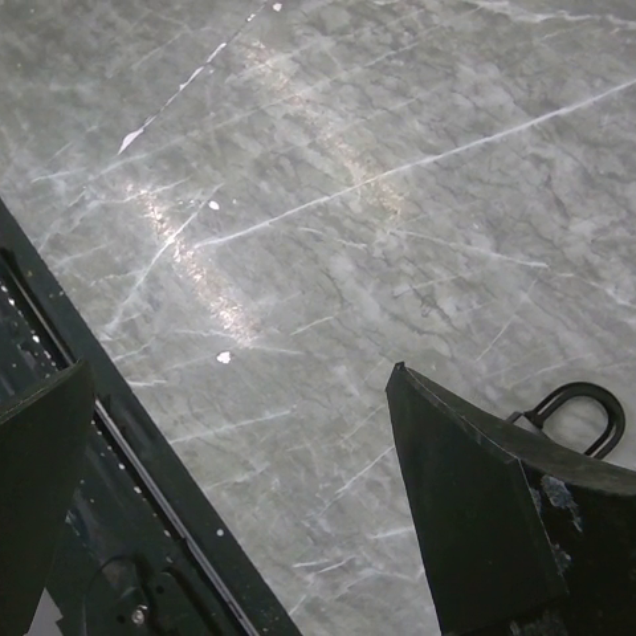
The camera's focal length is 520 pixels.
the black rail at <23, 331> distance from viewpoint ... 412 millimeters.
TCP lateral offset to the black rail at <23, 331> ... Left by 182 millimeters.
